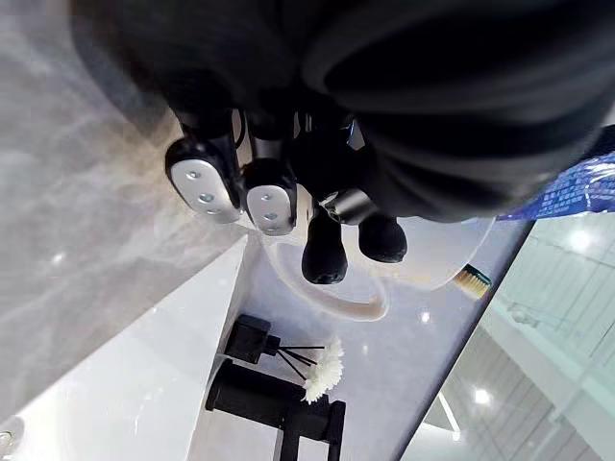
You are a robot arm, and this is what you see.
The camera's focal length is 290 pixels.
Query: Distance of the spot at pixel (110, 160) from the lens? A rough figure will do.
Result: Somewhere near 9 cm.
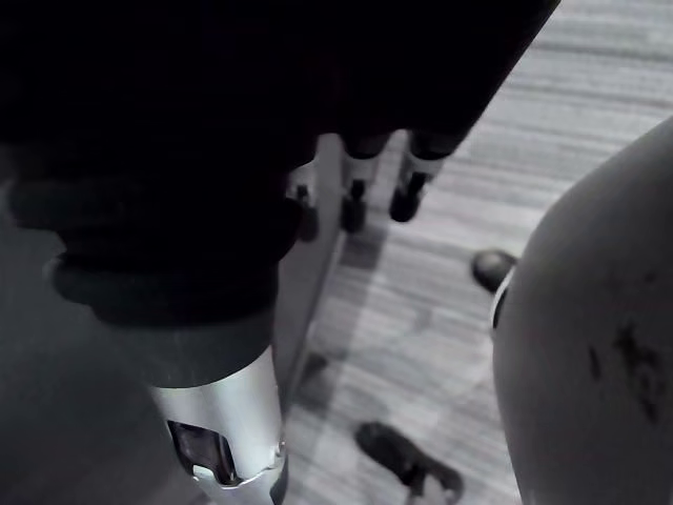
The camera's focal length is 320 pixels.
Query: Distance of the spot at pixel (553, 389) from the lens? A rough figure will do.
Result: Somewhere near 8 cm.
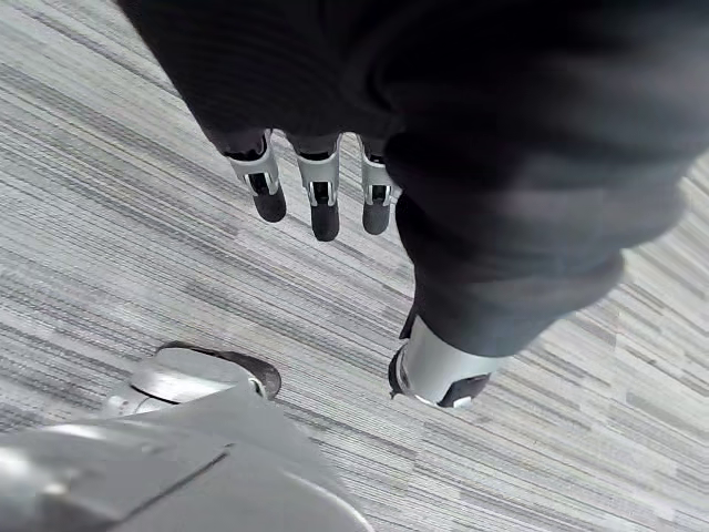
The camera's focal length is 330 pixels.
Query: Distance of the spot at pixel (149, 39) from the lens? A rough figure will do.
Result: Somewhere near 7 cm.
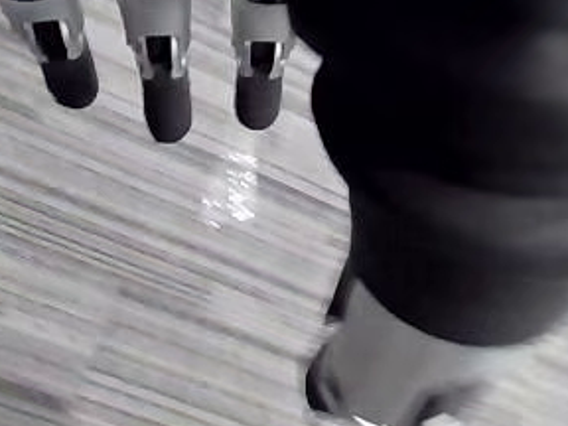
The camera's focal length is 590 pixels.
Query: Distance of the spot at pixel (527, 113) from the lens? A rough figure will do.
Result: Somewhere near 6 cm.
